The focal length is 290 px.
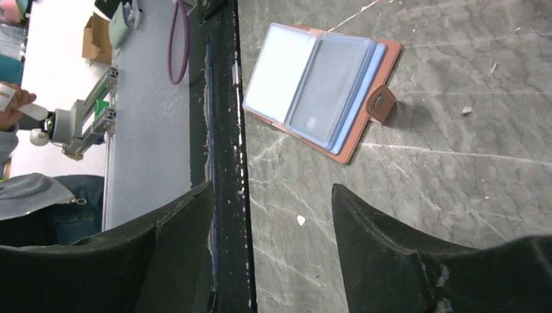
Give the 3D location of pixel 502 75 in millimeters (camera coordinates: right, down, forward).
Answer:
(139, -49, 169)

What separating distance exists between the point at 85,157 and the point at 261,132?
3.256 ft

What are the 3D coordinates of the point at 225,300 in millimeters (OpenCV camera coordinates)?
(-58, 167, 333)

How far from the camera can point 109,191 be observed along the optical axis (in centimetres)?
70.2

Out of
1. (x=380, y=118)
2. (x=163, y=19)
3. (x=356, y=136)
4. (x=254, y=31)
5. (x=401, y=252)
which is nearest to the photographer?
(x=401, y=252)

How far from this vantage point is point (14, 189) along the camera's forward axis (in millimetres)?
818

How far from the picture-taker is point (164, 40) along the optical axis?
0.561 metres

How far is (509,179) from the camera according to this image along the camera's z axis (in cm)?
16.2

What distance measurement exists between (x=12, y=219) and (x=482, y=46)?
3.590ft

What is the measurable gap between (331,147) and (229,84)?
19.8cm

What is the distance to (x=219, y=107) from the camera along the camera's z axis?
0.391 meters

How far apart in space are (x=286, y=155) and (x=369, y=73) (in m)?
0.112

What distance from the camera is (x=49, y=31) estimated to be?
7.564ft

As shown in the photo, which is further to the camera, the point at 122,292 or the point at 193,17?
the point at 193,17

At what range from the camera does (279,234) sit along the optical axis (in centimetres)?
28.7

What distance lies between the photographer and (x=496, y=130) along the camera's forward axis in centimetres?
16.9

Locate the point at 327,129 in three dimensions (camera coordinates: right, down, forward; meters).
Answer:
(0.044, -0.023, 0.244)

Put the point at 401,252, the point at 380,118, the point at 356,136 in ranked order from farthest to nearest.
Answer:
the point at 356,136 > the point at 380,118 > the point at 401,252

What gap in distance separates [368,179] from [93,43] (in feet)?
9.552

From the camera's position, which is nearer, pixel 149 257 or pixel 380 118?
pixel 149 257

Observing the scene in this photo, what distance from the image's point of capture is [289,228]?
0.912 feet

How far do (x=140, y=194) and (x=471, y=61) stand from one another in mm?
554

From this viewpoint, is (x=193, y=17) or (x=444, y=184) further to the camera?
(x=193, y=17)
